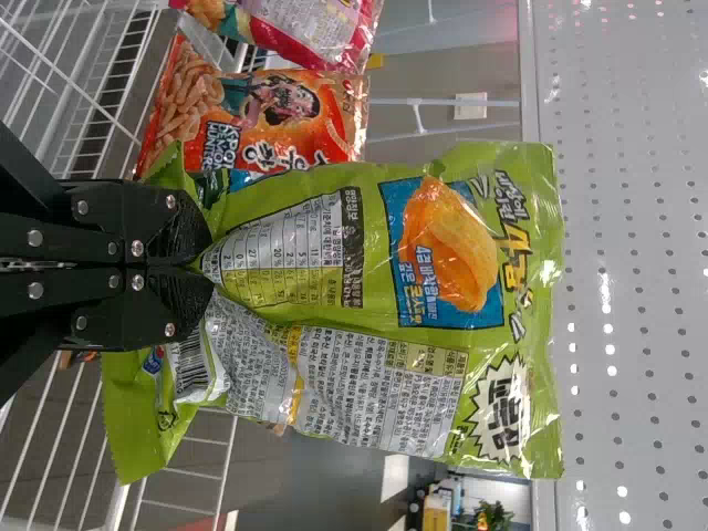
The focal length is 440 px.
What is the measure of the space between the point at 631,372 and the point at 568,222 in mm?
129

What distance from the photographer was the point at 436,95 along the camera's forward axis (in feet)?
5.63

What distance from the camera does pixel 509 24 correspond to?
1751mm

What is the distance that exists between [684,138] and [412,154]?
1.32 metres

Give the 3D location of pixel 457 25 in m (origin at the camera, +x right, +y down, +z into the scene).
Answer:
(0.408, -0.987, 1.796)

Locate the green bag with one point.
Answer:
(366, 300)

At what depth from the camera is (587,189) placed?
14.96 inches

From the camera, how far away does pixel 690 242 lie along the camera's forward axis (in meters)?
0.34

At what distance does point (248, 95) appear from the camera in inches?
16.50

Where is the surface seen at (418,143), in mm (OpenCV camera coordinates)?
(224, -450, 1635)

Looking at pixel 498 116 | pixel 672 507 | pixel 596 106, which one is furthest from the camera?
pixel 498 116

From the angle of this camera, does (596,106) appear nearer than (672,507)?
No

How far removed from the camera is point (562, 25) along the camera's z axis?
45.4 cm

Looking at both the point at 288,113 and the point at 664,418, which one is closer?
the point at 664,418

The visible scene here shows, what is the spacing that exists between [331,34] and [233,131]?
17.2 cm

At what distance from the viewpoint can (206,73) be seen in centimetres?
41.9

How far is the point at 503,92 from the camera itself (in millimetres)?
1637

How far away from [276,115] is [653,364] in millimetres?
384
